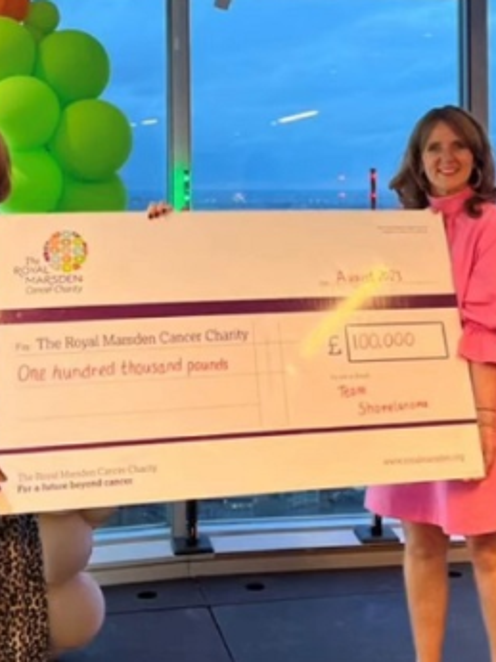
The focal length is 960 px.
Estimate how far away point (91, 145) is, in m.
2.672
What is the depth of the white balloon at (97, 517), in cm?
284.8
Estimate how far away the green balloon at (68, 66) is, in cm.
266.8
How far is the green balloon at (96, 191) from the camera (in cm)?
274.2
